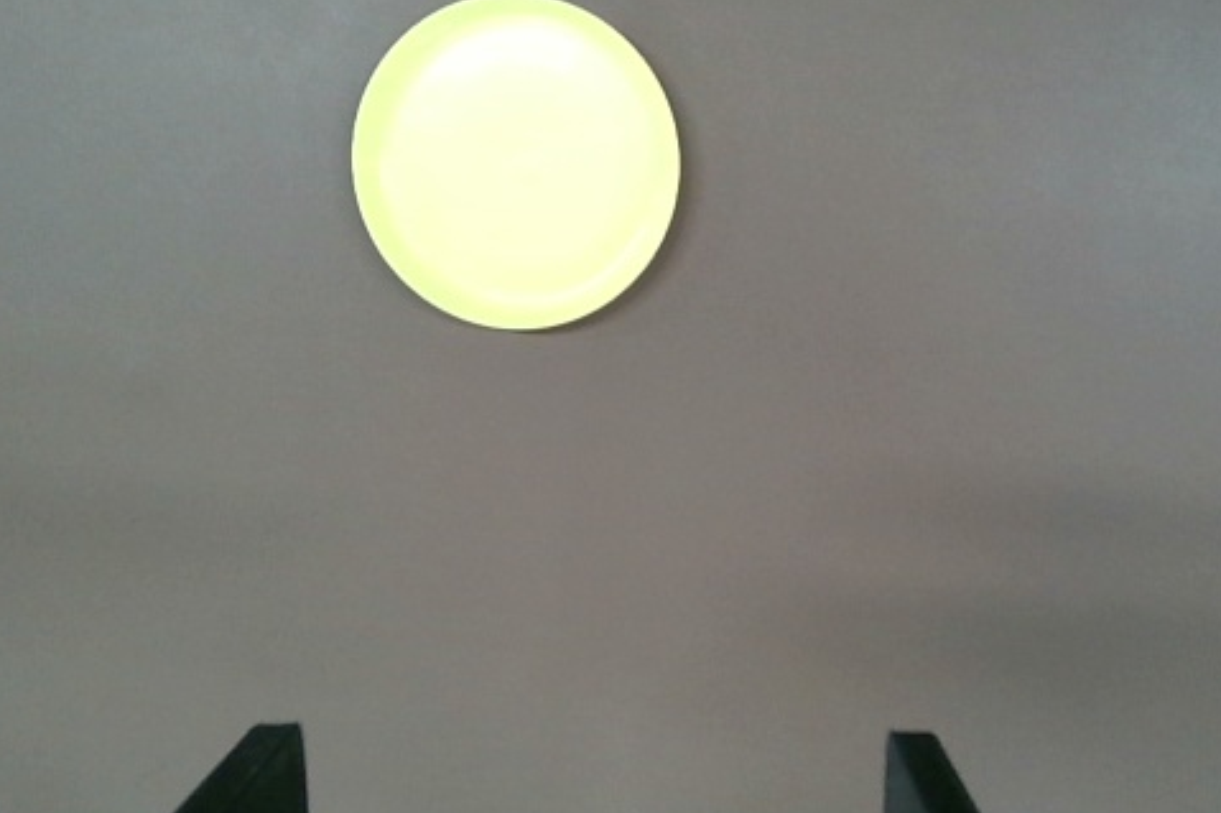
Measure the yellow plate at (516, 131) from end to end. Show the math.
Physical size ≈ 18.7 cm
Edges: (397, 43), (633, 279)
Apparent size = √((633 - 397)² + (279 - 43)²) = 334 px
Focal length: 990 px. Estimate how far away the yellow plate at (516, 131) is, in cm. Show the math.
Depth = focal length × physical size / apparent size = 990 × 18.7 / 334 = 55.4 cm
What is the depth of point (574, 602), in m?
0.62
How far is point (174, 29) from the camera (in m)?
0.57
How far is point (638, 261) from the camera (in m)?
0.56
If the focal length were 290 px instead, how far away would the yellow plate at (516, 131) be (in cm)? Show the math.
Depth = focal length × physical size / apparent size = 290 × 18.7 / 334 = 16.2 cm
